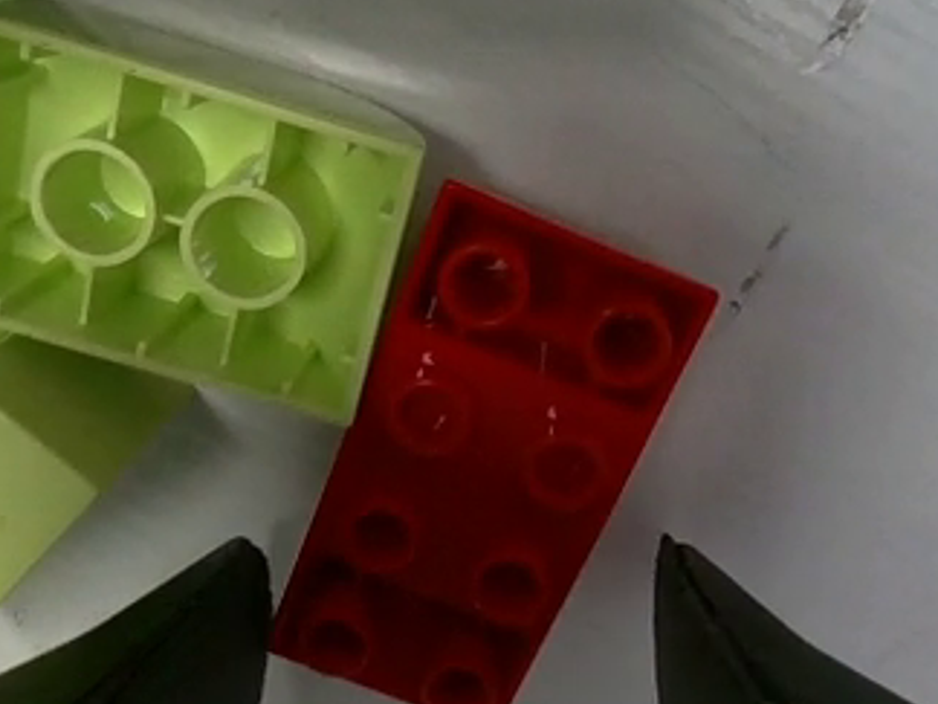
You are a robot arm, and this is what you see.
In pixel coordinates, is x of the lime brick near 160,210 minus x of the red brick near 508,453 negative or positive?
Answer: negative
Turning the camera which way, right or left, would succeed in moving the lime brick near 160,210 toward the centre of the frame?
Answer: left
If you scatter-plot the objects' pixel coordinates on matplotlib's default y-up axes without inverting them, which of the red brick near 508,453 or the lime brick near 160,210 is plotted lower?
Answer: the lime brick
